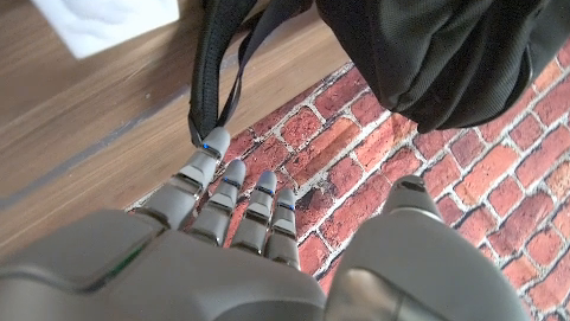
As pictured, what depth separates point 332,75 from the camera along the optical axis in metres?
0.602

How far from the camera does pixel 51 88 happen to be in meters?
0.196

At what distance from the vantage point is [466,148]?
61.5 centimetres

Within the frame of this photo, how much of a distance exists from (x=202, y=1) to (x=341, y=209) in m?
0.431

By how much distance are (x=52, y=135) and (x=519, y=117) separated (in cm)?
86.9

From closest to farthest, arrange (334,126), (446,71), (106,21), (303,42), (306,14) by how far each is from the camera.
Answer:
(106,21) → (446,71) → (306,14) → (303,42) → (334,126)

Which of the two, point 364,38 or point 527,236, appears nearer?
point 364,38

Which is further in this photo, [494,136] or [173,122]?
[494,136]

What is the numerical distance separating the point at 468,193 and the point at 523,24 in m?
0.542

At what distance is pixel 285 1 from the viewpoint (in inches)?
9.26

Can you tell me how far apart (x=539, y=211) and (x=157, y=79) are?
810 mm

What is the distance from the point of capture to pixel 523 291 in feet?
1.872

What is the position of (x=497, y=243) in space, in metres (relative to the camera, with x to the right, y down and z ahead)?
(0.473, 0.173, 0.585)

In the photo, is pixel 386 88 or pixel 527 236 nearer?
pixel 386 88

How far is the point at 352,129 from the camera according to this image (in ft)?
1.916

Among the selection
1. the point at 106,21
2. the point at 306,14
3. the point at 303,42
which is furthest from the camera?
the point at 303,42

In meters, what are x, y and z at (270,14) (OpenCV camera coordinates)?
(-0.013, -0.115, 0.238)

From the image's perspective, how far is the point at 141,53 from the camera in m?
0.223

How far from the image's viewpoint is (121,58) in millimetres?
214

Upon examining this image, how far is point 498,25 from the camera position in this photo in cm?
16.2

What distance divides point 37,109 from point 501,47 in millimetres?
324

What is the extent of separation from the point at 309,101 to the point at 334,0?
374 millimetres

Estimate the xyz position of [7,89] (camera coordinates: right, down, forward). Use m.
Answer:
(-0.185, -0.043, 0.176)
